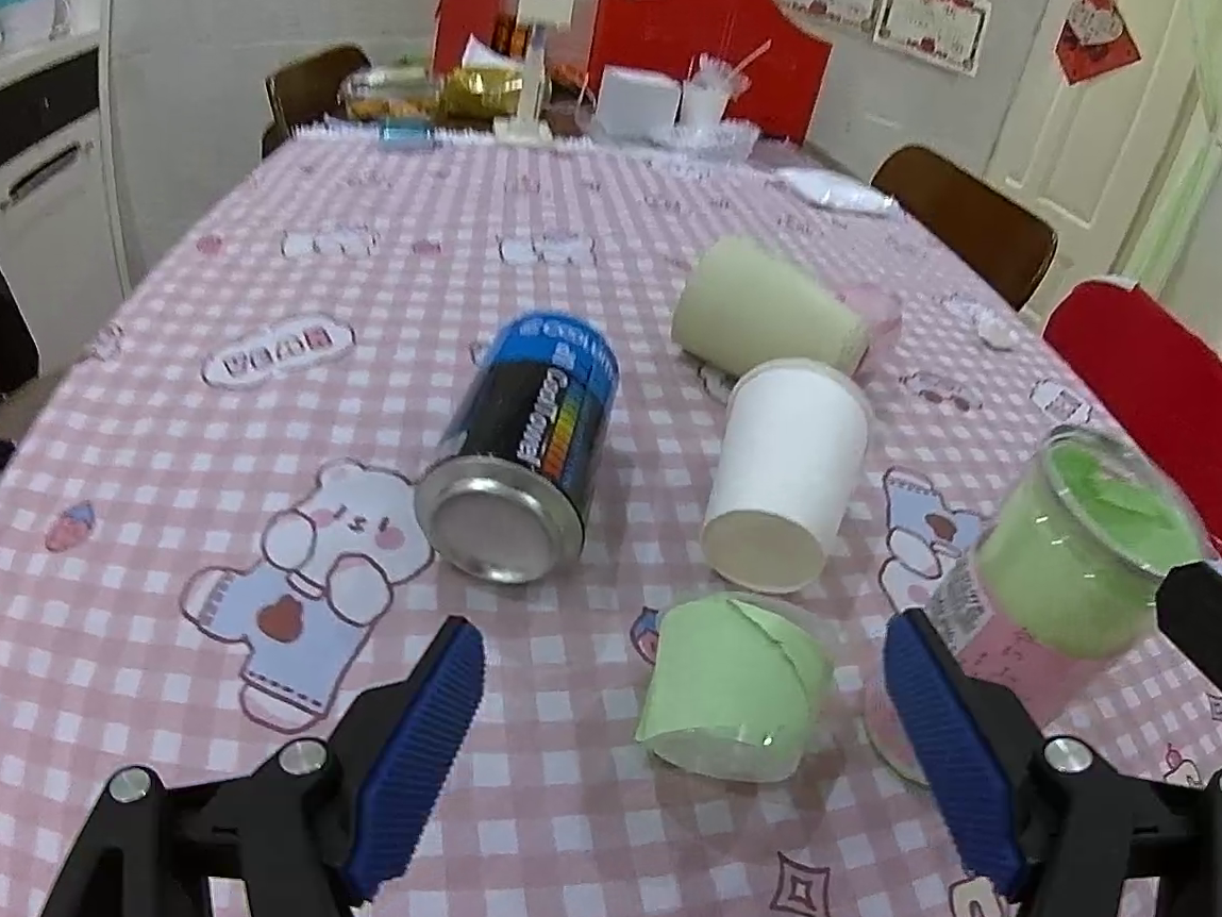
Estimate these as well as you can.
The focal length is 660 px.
(1) Camera-to-dark can range? Give it in metres. Answer in JSON.
Solution: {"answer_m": 0.215}
(2) Estimate depth: the white paper cup seen at [796, 434]. Give it in metres. Answer in JSON.
Solution: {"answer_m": 0.273}
(3) I'm about to grab the dark can. How wide is it? Give it in metres. Answer in JSON.
Solution: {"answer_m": 0.058}
